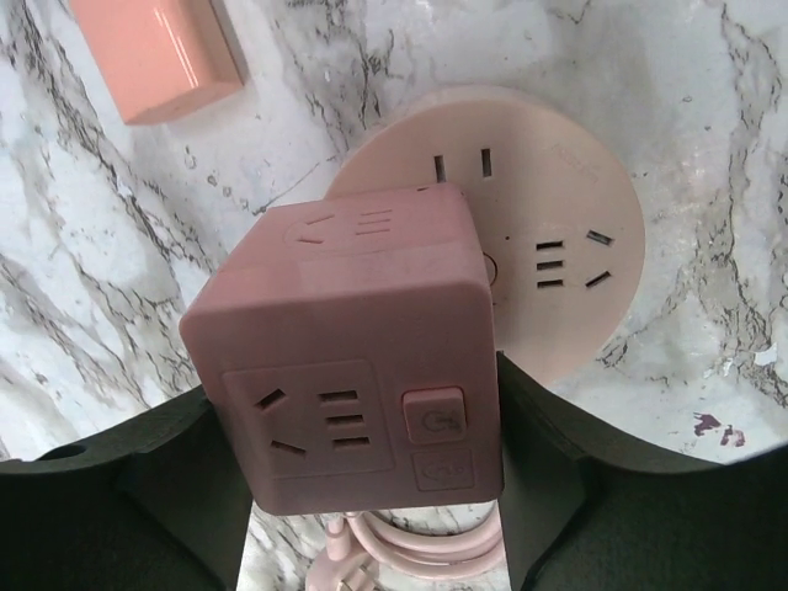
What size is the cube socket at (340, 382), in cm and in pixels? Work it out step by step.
Real size ~ 8.4 cm
Edge pixels: (325, 200), (352, 509)
Size in pixels = sqrt((352 - 325)**2 + (509 - 200)**2) = 310 px
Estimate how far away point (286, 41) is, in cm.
17.0
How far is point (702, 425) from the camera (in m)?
0.19
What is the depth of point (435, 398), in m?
0.10
